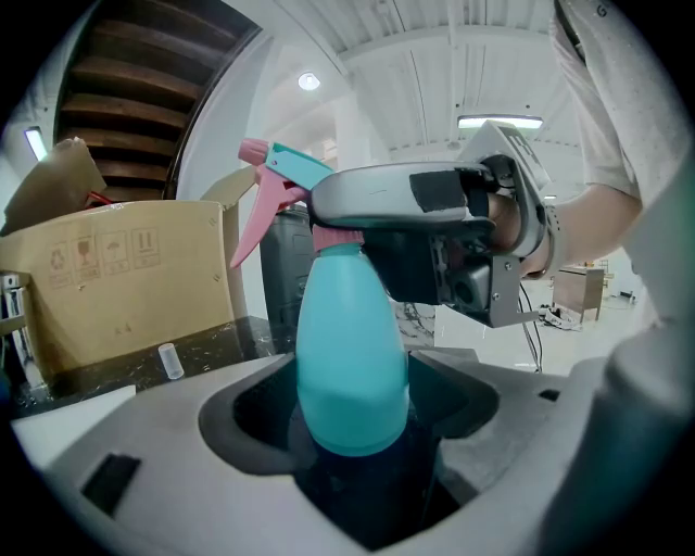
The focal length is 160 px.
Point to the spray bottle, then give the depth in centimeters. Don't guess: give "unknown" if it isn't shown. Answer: (x=351, y=349), 7 cm
